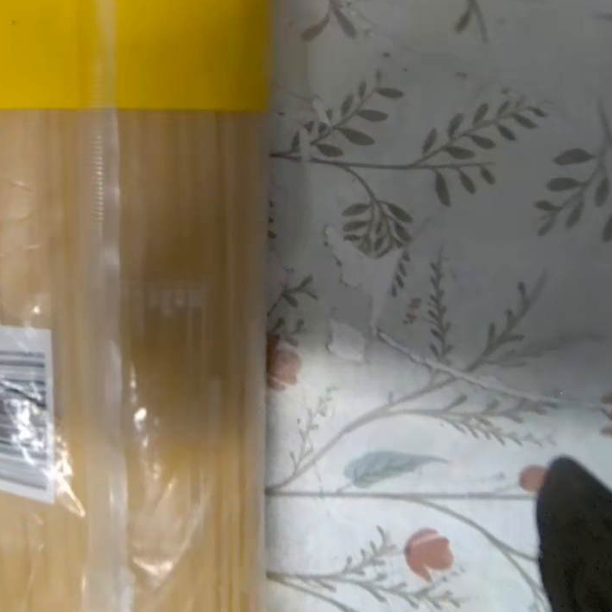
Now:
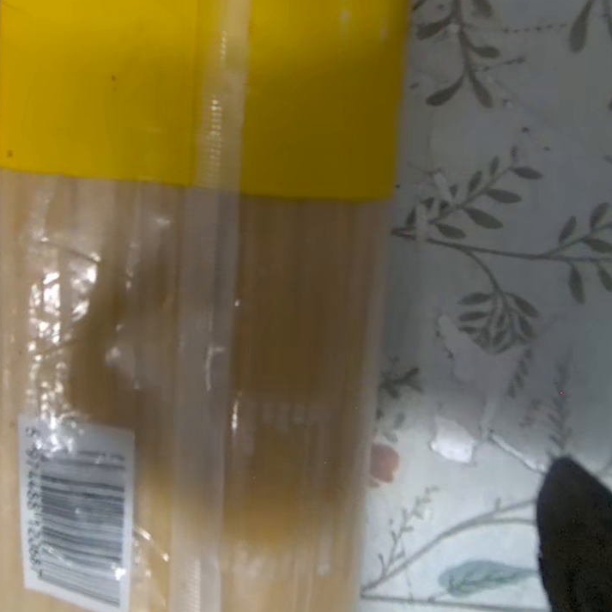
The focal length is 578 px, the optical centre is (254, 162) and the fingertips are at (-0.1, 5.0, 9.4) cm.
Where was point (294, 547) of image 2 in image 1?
[187, 424]
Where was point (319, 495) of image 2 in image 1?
[205, 373]
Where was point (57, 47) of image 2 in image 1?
out of view
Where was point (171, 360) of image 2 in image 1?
[74, 264]
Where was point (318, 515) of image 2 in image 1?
[204, 392]
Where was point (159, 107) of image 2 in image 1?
[51, 43]
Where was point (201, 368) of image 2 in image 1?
[97, 268]
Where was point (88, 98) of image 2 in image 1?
out of view
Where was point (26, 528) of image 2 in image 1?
out of view
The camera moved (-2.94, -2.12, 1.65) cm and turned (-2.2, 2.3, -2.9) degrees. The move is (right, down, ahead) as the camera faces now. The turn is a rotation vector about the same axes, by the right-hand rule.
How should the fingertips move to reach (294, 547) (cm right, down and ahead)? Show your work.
Match in image 1: (187, 424)
Lens distortion: small
Without the rotation = (187, 424) rotated by (2.2, -2.3, 2.9) degrees = (152, 395)
Disparity in y = 395 − 547 = -152 px
Pixels from centre = 395 − 162 = 233 px
Depth = (focal length × move down − pixels from centre × move ahead) ÷ disparity = (578 × (-2.12) − 233 × 1.65) ÷ (-152) = (-1225.36 − 384.45) ÷ (-152) = -1609.81 ÷ (-152) = 10.6 cm
Right of the camera ≈ 0.8 cm
Down from the camera ≈ 6.6 cm
From the fingertips = (right, down, depth) − fingertips = (0.8, 6.6, 10.6) − (-0.1, 5.0, 9.4) = (0.9, 1.6, 1.2) cm
Between the fingers? no
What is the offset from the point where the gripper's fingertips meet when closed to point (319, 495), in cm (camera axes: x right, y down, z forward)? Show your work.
Match in image 1: (205, 373)
Lens distortion: small
Without the rotation = (205, 373) rotated by (2.2, -2.3, 2.9) degrees = (172, 346)
Disparity in y = 346 − 495 = -149 px
Pixels from centre = 346 − 162 = 184 px
Depth = (focal length × move down − pixels from centre × move ahead) ÷ disparity = (578 × (-2.12) − 184 × 1.65) ÷ (-149) = (-1225.36 − 303.6) ÷ (-149) = -1528.96 ÷ (-149) = 10.3 cm
Right of the camera ≈ 1.2 cm
Down from the camera ≈ 5.6 cm
From the fingertips = (right, down, depth) − fingertips = (1.2, 5.6, 10.3) − (-0.1, 5.0, 9.4) = (1.3, 0.6, 0.9) cm
Between the fingers? maybe
